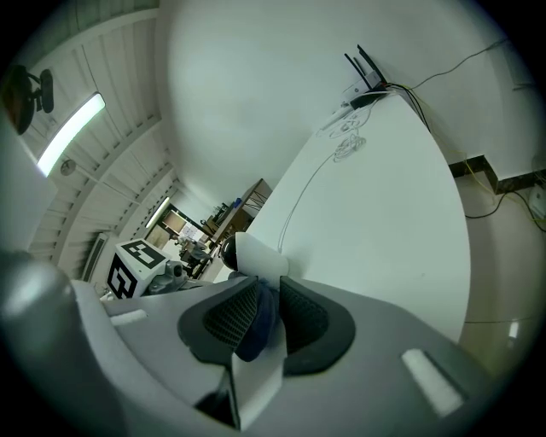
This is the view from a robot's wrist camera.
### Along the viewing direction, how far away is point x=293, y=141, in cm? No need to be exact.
101 cm

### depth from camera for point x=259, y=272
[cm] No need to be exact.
19 cm

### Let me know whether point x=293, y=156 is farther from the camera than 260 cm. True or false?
false

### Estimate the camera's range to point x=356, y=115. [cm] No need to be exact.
40 cm

